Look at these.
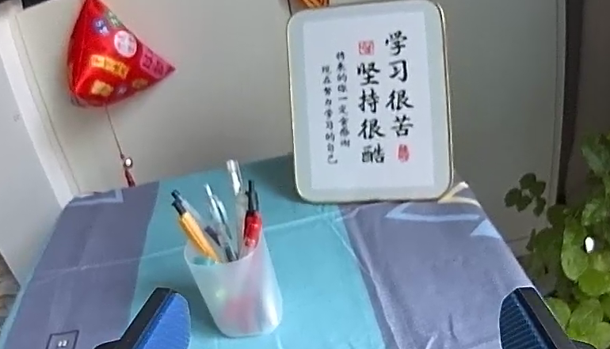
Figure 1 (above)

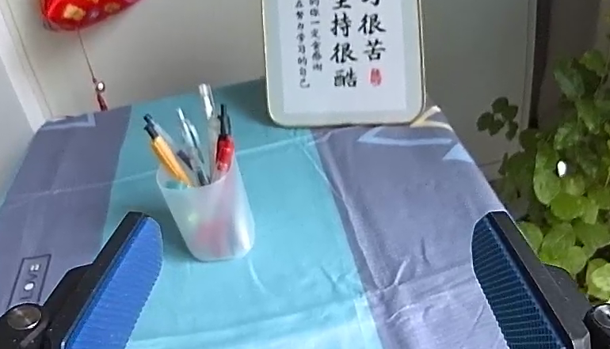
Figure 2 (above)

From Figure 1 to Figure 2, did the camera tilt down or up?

down

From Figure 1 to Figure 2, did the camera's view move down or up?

down

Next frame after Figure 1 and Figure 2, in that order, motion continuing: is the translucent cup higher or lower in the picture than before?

higher

